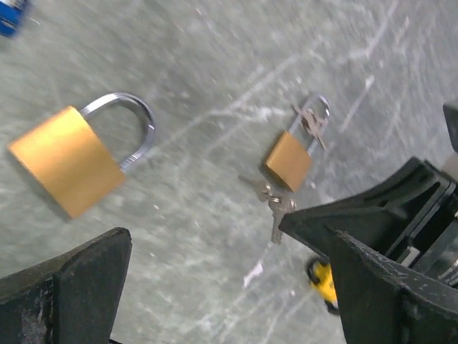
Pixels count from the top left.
Relative to the hand, does the key at (281, 204) fall on the left or right? -> right
How far ahead of the fingertips is the key at (281, 204), measured along the gripper's pointing direction? [cm] Digits only. -> 10.5
Euclidean distance, fingertips → the padlock at (58, 151)? [cm] Digits only. -> 16.1
